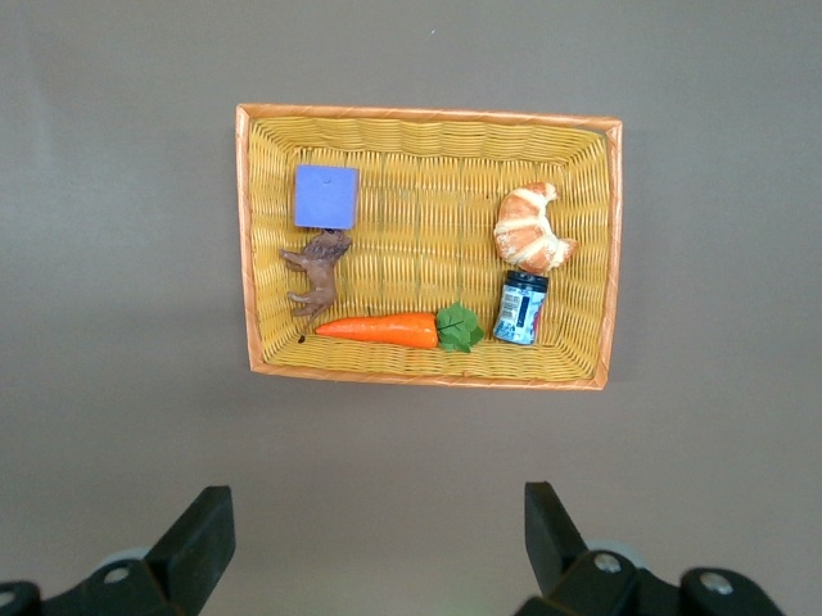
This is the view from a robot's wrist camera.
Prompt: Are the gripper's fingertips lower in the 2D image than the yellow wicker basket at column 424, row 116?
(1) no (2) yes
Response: 2

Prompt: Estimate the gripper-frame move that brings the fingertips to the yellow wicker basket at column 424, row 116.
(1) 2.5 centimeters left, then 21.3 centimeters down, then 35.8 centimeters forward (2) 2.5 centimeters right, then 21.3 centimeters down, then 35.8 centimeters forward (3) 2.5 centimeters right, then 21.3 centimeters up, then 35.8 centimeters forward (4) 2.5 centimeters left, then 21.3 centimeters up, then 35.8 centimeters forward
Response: 3

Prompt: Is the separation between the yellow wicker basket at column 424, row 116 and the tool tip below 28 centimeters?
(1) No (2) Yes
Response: 1

